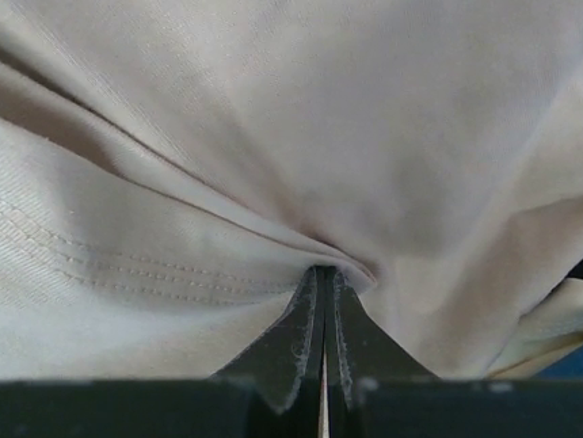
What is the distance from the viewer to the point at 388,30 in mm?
114

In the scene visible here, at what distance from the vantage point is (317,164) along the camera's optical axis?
127 millimetres

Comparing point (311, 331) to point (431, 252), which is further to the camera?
point (431, 252)

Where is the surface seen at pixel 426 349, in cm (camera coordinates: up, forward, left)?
(-4.0, 16.1, -4.2)

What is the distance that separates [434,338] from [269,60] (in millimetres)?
98

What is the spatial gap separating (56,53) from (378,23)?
0.065 m

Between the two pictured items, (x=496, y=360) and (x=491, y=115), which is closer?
(x=491, y=115)

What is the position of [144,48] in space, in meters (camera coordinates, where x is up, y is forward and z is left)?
(0.033, 0.105, 0.029)

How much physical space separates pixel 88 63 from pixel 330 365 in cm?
7.2

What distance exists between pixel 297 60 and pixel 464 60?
4.0cm

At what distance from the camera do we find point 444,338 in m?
0.159

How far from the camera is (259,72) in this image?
11.1 centimetres

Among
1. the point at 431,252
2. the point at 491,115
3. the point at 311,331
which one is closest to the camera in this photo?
the point at 311,331

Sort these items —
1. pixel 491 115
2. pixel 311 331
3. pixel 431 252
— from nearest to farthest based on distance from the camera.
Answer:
pixel 311 331, pixel 491 115, pixel 431 252

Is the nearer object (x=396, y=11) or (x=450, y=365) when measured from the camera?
(x=396, y=11)

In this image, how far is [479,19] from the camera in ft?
0.380

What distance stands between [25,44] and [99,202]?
35 millimetres

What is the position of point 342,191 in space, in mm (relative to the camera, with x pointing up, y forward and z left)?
(7, 133, -13)

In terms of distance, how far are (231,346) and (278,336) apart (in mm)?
60

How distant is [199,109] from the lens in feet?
0.373

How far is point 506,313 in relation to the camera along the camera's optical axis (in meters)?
0.150

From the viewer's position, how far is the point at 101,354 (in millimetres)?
144

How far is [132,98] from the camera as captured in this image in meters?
0.109
